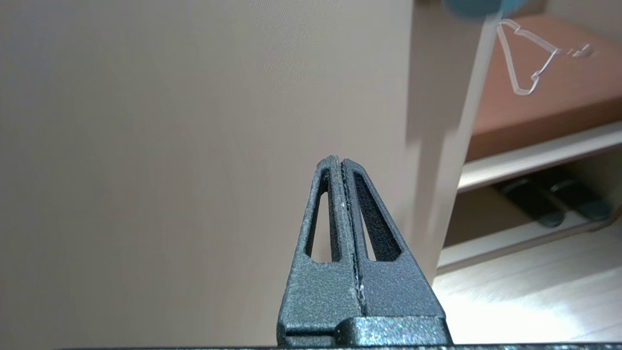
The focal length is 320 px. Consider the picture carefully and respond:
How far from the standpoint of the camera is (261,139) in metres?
0.346

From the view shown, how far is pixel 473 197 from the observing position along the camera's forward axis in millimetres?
1064

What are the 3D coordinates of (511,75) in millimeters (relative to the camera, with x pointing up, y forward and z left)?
(254, 750, -486)

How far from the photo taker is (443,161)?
1.485 ft

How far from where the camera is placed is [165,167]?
0.337 meters

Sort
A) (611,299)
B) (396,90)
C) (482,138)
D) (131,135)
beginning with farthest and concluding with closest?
(611,299)
(482,138)
(396,90)
(131,135)

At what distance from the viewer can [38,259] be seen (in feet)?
1.221

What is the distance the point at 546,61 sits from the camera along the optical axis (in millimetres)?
767

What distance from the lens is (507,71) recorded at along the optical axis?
30.02 inches

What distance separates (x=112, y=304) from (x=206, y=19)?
1.387 feet

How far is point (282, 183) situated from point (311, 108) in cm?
10.5

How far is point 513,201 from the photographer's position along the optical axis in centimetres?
101.0

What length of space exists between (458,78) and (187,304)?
0.509 meters

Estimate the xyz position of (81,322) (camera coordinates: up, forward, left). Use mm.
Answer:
(-209, 466, 337)

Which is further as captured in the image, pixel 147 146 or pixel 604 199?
pixel 604 199

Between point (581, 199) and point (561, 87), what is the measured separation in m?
0.462

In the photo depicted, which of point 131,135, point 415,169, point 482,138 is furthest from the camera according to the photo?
point 482,138

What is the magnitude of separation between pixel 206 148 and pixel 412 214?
345mm

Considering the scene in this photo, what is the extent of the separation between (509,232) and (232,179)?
937 mm

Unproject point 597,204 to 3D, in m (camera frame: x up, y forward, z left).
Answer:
(-0.070, 0.941, -0.868)

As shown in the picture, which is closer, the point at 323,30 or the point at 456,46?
the point at 323,30

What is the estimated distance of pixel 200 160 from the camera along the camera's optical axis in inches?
13.48

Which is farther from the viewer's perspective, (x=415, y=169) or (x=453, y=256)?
(x=453, y=256)
